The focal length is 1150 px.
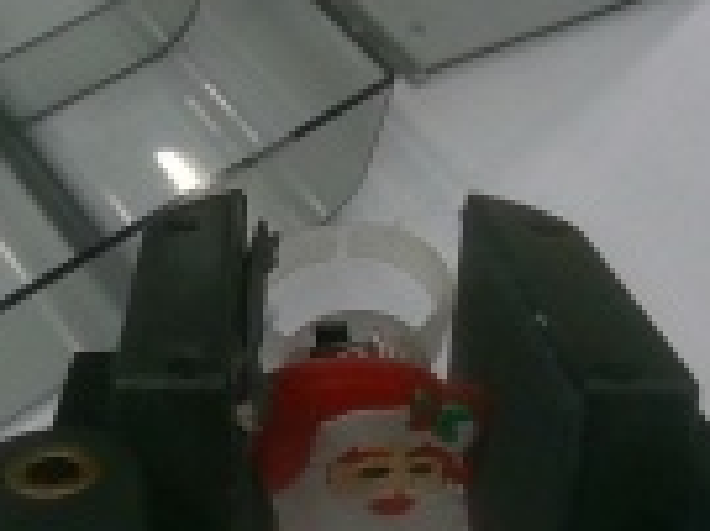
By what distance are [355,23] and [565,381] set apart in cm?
16.4

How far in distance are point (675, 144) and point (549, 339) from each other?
8.39 inches

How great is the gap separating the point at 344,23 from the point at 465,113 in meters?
0.057

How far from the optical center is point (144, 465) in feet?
0.241

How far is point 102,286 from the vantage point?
201mm

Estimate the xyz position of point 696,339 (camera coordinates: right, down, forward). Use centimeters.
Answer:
(7.2, 1.6, 25.3)

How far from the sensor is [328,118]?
21.2 cm

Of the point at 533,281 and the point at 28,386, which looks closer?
the point at 533,281

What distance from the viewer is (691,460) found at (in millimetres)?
75

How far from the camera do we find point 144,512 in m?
0.067

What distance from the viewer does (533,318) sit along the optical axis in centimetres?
8.2

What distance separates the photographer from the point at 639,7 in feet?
0.993

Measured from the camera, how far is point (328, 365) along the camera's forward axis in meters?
0.084

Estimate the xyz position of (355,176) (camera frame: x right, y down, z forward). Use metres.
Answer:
(0.000, -0.019, 0.239)

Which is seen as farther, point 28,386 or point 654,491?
point 28,386

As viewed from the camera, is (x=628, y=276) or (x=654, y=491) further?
(x=628, y=276)

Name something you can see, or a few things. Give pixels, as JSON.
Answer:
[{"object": "small Santa ring", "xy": [365, 454]}]
